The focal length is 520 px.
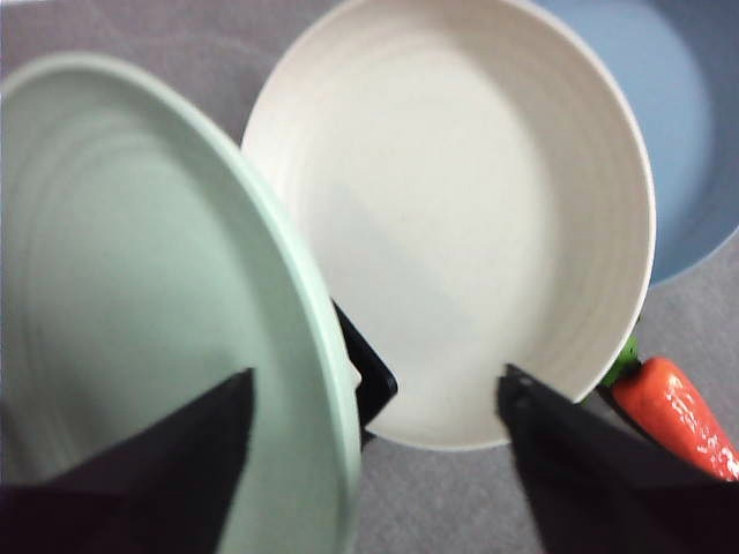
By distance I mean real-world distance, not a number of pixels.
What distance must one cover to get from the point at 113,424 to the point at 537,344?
0.533 feet

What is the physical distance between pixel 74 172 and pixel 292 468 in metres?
0.11

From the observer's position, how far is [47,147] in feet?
0.54

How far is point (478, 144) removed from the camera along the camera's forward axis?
22.7cm

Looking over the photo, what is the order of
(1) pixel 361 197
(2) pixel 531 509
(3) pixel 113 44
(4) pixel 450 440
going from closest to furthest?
(2) pixel 531 509, (4) pixel 450 440, (1) pixel 361 197, (3) pixel 113 44

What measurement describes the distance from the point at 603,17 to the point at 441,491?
28.6 cm

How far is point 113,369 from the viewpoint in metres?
0.18

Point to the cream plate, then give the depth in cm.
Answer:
[462,221], 23.6 cm

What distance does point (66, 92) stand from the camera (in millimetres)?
148

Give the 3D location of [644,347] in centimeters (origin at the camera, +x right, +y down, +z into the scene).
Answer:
(18.5, 4.9, 36.5)

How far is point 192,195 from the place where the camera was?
0.15 m

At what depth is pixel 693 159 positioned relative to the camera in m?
0.30

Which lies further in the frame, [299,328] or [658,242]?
[658,242]

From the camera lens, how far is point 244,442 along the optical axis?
0.394 feet

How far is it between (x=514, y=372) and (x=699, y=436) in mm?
240

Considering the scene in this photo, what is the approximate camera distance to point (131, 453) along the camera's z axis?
8.9 cm

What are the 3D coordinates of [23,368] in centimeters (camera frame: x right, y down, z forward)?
(-13.8, 3.6, 20.6)

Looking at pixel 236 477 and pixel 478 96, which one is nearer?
pixel 236 477
